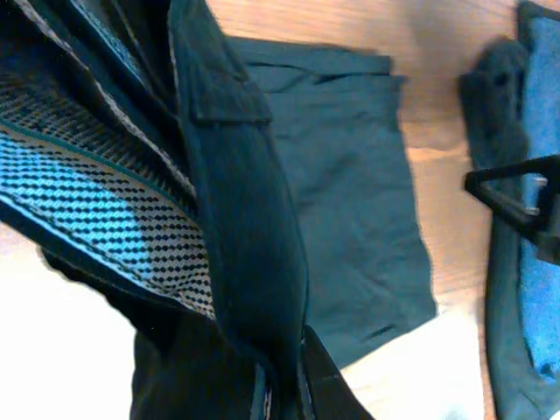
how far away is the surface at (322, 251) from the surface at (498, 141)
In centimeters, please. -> 29.4 centimetres
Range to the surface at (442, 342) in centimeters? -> 46.9 centimetres
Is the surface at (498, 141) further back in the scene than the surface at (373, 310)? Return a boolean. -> True
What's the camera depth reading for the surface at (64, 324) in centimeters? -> 27.2 centimetres
